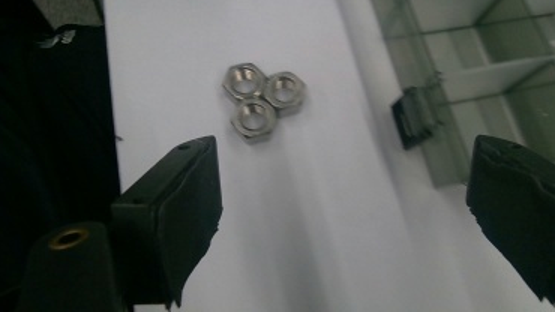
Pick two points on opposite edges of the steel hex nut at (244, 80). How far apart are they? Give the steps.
Physical size ≈ 2.2 cm
Edges: (224, 85), (264, 77)
Apparent size = √((264 − 224)² + (85 − 77)²) = 41 px
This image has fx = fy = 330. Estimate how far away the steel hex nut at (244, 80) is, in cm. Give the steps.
Distance from the camera = focal length × physical size ÷ apparent size = 330 × 2.2 ÷ 41 = 17.7 cm
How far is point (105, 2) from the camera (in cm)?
19.1
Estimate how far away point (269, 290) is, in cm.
15.4
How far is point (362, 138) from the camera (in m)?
0.18
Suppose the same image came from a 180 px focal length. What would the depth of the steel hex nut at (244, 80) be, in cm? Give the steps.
Distance from the camera = focal length × physical size ÷ apparent size = 180 × 2.2 ÷ 41 = 9.7 cm
